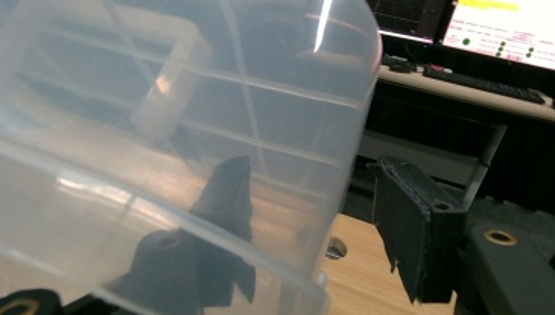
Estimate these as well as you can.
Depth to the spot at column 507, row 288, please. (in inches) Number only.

2.1

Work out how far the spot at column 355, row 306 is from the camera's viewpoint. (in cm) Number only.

35.4

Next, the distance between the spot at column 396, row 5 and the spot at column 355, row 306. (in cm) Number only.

143.0

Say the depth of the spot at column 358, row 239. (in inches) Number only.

18.0

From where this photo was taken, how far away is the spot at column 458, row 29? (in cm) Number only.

136.5

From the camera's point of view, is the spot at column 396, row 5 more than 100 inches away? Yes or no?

No.

